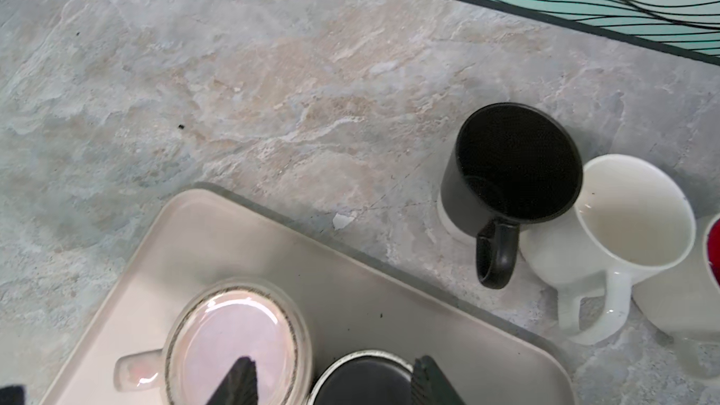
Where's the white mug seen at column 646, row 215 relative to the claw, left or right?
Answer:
The white mug seen at column 646, row 215 is positioned to the gripper's right.
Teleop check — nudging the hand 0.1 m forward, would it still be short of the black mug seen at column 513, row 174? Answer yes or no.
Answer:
yes
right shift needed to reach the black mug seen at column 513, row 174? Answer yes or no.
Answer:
yes
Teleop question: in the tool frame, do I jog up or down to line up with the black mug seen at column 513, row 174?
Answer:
In the gripper's frame, the vertical direction toward the black mug seen at column 513, row 174 is down.
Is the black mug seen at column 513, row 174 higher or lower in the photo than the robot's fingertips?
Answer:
In the photo, the black mug seen at column 513, row 174 appears higher than the robot's fingertips.
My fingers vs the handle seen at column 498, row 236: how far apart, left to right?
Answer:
Lining my fingers up with the handle seen at column 498, row 236 takes a sideways move of 12.0 cm to the right.
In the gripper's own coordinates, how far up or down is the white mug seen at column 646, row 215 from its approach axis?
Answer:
The TCP, moving up or down in the tool frame to center on the white mug seen at column 646, row 215, needs to go 6.6 cm down.
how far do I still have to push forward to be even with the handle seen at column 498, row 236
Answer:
Along the gripper's pointing direction, the handle seen at column 498, row 236 lies ahead of the fingertips by 14.6 cm.
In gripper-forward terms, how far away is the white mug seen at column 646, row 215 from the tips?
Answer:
The axial distance from the jaws to the white mug seen at column 646, row 215 is 17.9 cm.
